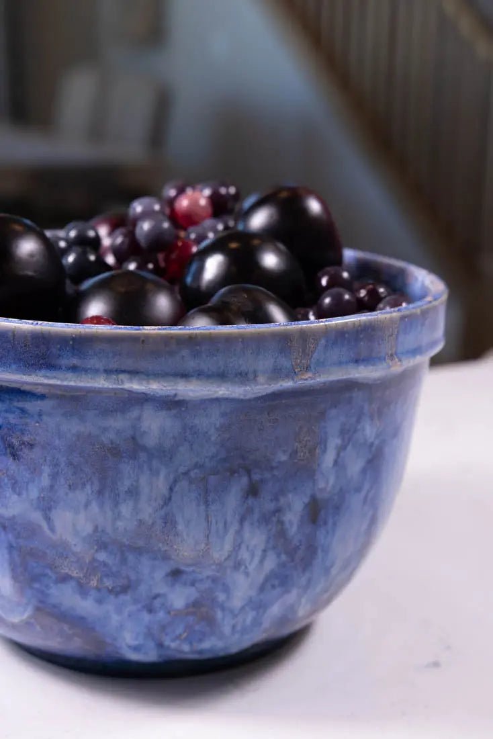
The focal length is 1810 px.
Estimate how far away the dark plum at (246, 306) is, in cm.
67.8
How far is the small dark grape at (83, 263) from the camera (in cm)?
75.9
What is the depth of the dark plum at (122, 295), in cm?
68.8
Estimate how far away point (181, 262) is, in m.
0.784
